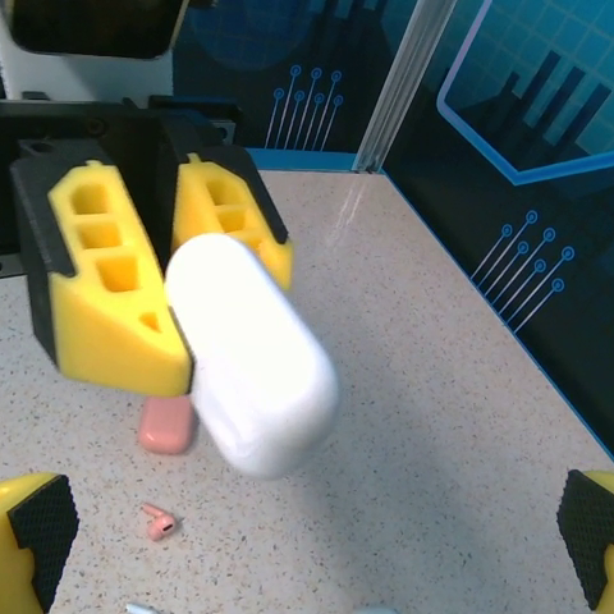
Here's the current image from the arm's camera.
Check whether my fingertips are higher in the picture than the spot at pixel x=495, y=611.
yes
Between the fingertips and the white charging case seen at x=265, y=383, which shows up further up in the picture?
the white charging case seen at x=265, y=383
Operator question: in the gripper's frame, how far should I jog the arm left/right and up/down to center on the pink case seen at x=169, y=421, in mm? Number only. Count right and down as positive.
[-123, 203]
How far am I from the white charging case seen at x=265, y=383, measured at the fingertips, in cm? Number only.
2.6
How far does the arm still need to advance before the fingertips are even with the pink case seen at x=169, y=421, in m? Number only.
0.276
